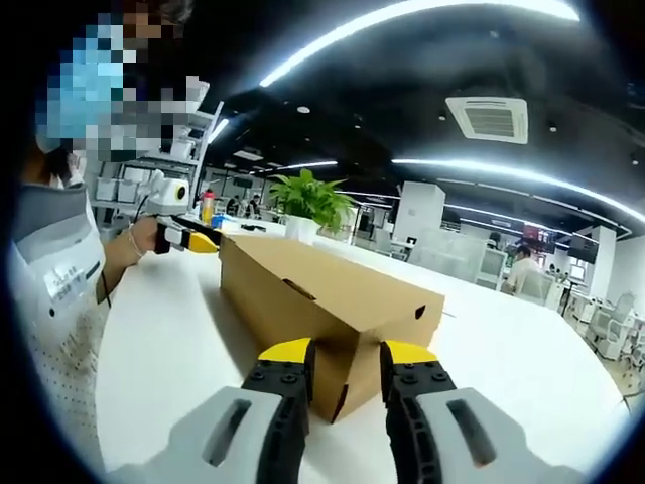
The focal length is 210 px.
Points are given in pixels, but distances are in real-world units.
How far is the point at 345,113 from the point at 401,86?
3.980 feet

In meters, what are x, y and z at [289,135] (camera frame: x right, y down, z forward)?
(-1.095, -2.424, 4.137)

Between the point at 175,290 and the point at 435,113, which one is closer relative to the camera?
the point at 175,290

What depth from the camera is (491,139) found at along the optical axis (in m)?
2.050

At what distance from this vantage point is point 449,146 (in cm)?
303.3

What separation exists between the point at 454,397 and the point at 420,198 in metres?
5.721

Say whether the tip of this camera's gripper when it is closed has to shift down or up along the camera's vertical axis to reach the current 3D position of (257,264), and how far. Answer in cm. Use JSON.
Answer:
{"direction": "up", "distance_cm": 3.7}

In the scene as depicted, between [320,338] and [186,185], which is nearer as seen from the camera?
[320,338]

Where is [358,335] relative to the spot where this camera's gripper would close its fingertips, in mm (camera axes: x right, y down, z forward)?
(-1, -8, -23)

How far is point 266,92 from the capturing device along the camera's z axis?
2.553 metres

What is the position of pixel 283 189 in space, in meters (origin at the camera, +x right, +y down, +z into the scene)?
(-0.243, -0.247, 0.882)

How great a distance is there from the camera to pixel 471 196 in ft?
15.722

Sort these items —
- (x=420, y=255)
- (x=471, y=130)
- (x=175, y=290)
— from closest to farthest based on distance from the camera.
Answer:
(x=175, y=290)
(x=420, y=255)
(x=471, y=130)

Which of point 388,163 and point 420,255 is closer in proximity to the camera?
point 420,255

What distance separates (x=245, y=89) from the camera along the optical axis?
2435 millimetres

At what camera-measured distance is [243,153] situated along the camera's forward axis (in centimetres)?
495.9

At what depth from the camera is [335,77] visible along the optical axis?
208.2cm

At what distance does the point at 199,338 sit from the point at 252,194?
5.668 meters

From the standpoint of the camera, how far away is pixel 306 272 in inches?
7.62

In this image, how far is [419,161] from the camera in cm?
393.9

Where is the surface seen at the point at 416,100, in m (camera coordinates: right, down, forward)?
(1.011, -1.907, 2.170)

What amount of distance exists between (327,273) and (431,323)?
118 mm

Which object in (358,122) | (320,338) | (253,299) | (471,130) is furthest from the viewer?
(358,122)

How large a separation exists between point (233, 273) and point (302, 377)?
0.223 m

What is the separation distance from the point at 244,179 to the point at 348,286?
19.123 ft

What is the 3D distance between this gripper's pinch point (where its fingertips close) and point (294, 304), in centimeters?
5.0

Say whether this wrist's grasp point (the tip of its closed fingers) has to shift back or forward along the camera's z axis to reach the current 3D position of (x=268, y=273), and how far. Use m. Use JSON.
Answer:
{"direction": "forward", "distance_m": 0.051}
